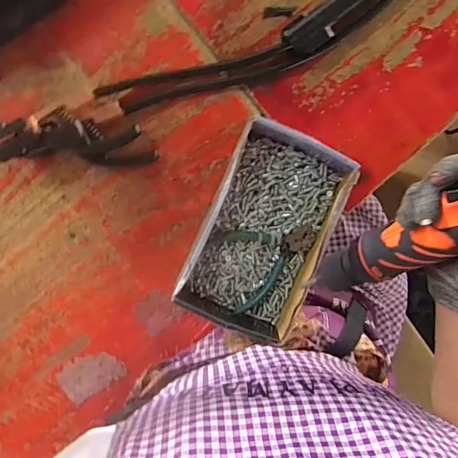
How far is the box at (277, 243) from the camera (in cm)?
45.4
